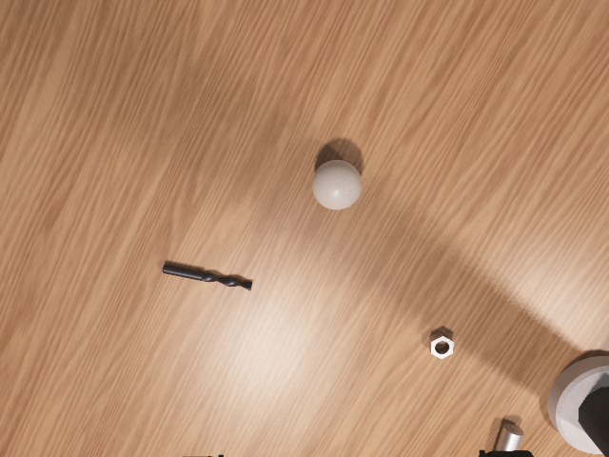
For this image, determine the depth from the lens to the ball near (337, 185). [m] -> 0.396 m
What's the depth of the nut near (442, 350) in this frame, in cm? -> 46.8 cm
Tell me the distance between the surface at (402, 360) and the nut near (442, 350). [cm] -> 3.8 cm
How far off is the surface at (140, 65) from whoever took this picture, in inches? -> 16.3 in
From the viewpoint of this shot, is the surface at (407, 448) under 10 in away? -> No
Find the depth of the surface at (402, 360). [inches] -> 18.7 in
